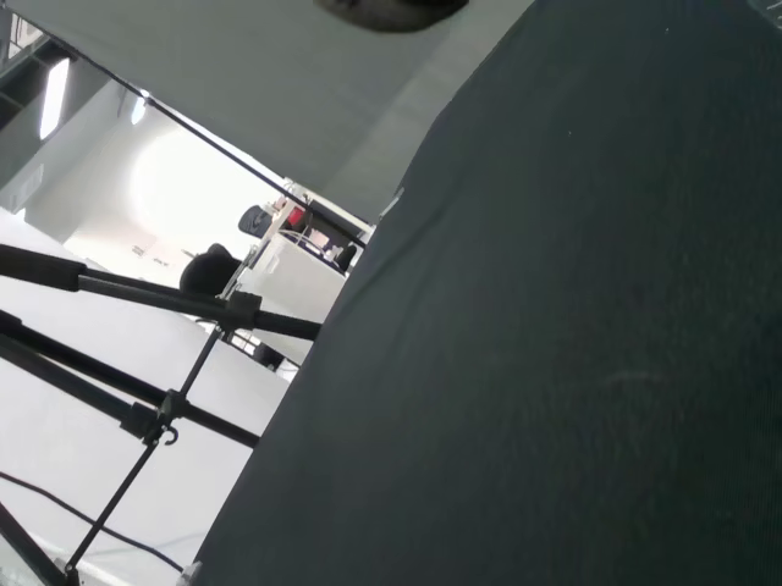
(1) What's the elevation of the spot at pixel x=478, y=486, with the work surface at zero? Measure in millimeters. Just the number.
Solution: 0
